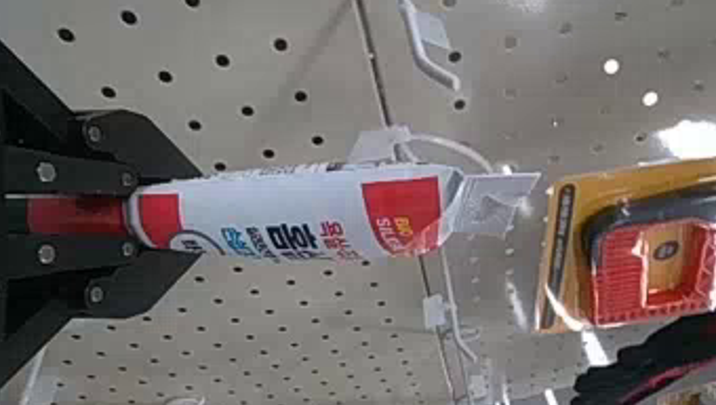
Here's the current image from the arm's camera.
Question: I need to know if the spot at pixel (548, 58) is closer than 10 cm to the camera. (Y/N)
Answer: N

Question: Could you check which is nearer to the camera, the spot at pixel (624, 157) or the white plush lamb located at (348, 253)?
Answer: Not visible

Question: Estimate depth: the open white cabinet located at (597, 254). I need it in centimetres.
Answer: Open white cabinet not found

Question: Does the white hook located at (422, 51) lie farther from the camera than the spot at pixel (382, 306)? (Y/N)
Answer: N

